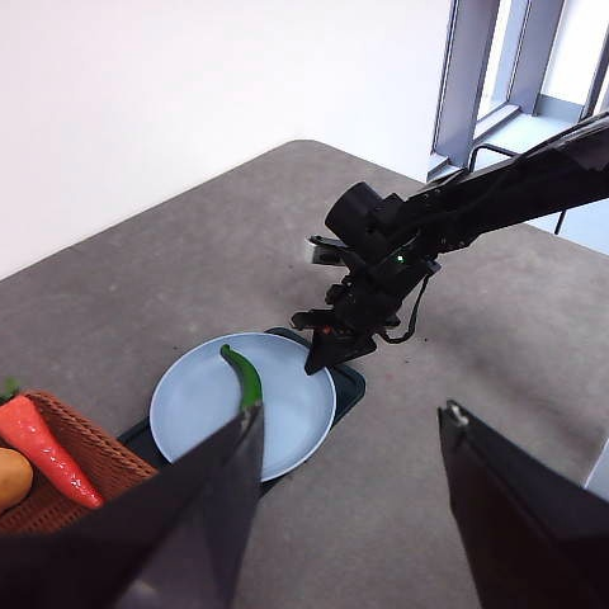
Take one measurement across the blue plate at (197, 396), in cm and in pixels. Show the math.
Physical span ≈ 20.8 cm
Opposite edges: (157, 384), (331, 420)
Span in pixels = sqrt((331 - 157)^2 + (420 - 384)^2) = 178 px
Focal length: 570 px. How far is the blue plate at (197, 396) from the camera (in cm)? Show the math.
Depth = focal length * physical span / span in pixels = 570 * 20.8 / 178 = 66.6 cm
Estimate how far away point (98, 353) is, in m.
0.73
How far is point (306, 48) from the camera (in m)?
1.14
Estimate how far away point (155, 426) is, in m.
0.63
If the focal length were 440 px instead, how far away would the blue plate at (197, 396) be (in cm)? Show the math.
Depth = focal length * physical span / span in pixels = 440 * 20.8 / 178 = 51.4 cm
